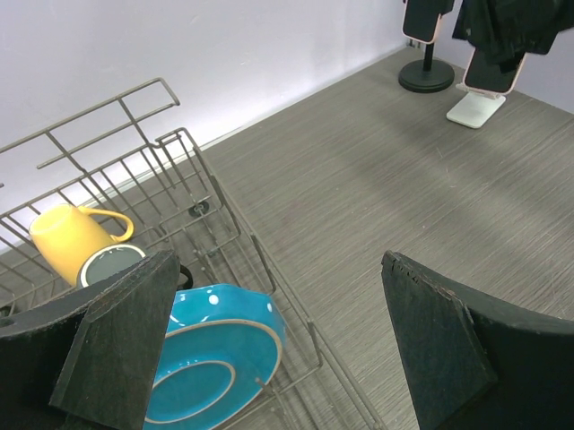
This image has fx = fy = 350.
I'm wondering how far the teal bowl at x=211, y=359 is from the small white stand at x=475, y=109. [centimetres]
63.7 cm
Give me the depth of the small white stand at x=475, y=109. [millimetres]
651 mm
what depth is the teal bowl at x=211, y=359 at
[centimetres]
27.7 cm
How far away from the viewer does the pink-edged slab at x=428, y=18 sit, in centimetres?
60.7 cm
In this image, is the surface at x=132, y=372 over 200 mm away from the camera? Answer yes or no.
no
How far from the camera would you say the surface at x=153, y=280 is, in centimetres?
12.1 cm
